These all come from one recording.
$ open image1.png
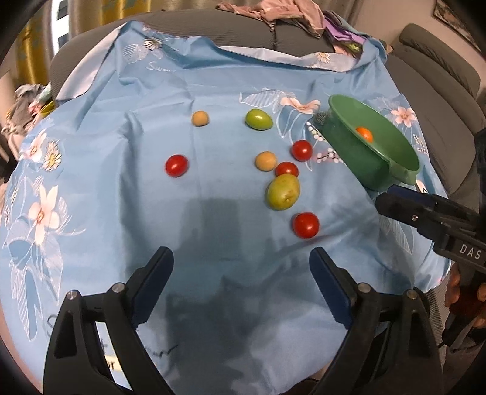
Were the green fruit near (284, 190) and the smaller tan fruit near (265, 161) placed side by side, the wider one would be the green fruit.
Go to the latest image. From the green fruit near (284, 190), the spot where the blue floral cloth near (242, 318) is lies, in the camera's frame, 4.3 cm to the left, 11.2 cm down and 5.3 cm back.
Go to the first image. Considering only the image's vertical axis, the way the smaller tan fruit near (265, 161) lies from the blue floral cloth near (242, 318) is up.
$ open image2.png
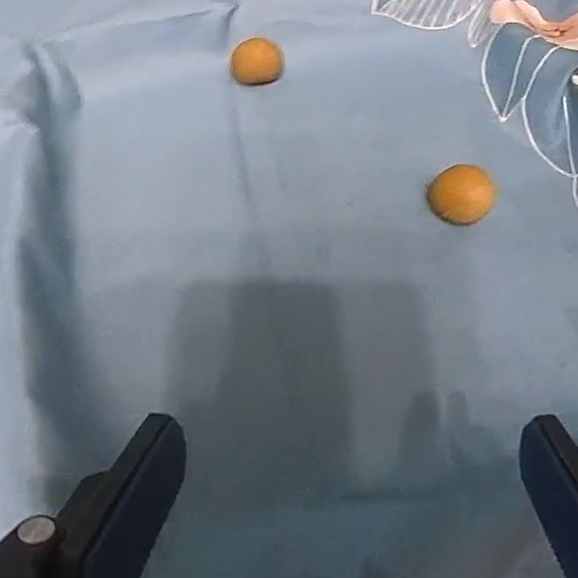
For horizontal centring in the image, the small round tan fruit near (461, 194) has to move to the left.
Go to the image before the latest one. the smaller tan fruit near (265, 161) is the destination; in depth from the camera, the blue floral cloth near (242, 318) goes farther
